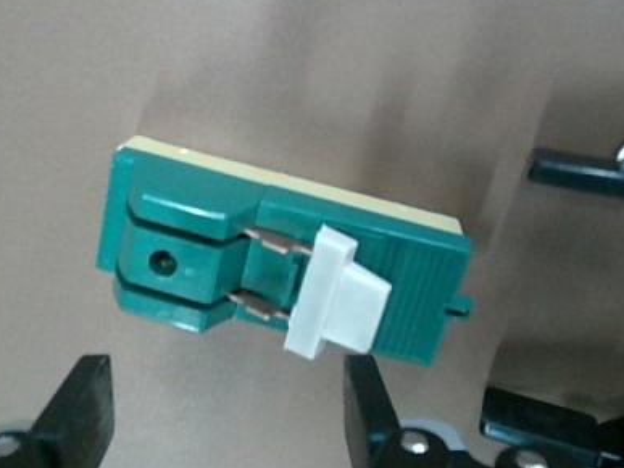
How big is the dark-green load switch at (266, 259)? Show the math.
Actual size ≈ 11.9 cm
Opposite edges: (105, 217), (468, 312)
Size in the image = sqrt((468 - 105)^2 + (312 - 217)^2) = 375 px
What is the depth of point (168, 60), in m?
0.21
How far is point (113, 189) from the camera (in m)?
0.20
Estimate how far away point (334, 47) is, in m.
0.20
